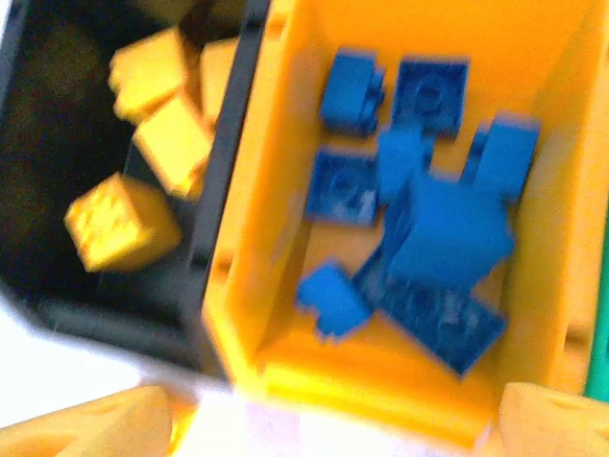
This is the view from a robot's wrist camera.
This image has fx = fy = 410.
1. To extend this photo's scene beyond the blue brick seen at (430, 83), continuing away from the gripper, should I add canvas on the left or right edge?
right
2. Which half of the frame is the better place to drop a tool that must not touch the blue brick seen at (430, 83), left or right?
left
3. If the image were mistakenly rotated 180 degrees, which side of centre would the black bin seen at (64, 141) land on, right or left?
right
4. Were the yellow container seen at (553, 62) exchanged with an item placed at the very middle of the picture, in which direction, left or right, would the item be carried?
right
